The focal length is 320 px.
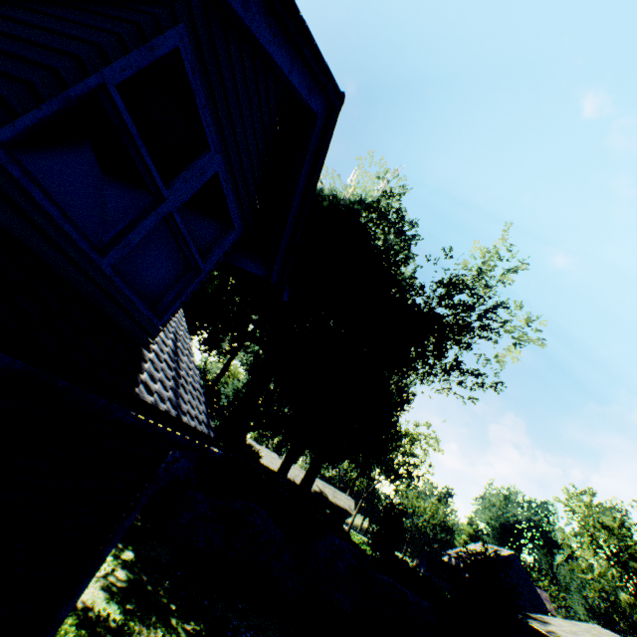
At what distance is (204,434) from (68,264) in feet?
9.29

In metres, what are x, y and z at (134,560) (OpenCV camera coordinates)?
(-4.85, 6.40, 8.41)

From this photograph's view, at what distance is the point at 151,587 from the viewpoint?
25.5 feet

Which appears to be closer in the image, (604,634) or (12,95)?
(12,95)

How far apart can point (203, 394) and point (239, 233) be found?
2.56 metres

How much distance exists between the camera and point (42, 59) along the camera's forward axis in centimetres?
170

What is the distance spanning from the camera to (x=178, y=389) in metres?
3.74

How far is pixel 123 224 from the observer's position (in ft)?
8.01

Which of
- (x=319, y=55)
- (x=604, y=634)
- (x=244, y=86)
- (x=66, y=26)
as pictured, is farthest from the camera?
(x=604, y=634)

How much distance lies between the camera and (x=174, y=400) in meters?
3.46

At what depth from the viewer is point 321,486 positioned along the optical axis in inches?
2013

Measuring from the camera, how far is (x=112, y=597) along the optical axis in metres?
6.63

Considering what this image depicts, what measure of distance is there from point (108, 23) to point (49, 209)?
1.18 meters

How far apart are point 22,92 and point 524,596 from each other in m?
66.6

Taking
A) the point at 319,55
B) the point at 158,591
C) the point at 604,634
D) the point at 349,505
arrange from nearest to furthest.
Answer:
the point at 319,55 < the point at 158,591 < the point at 604,634 < the point at 349,505

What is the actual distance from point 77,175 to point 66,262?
5872mm

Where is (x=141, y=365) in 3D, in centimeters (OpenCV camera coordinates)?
(-162, 43, 292)

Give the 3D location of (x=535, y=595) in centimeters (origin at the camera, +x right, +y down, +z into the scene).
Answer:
(3071, 3914, 4497)

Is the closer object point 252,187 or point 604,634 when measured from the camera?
point 252,187

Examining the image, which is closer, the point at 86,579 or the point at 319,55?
the point at 319,55

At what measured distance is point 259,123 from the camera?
332 centimetres

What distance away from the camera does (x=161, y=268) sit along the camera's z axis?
11.9ft

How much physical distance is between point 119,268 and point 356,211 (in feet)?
78.4
